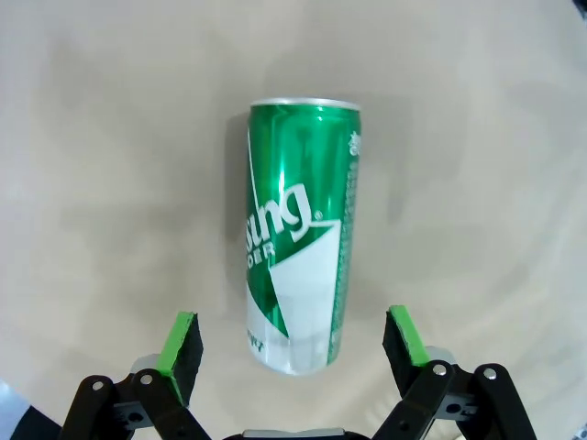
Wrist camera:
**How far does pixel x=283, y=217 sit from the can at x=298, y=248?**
approximately 1.4 centimetres

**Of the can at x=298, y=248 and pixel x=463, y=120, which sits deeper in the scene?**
pixel x=463, y=120

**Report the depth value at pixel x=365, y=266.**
approximately 19.8 centimetres

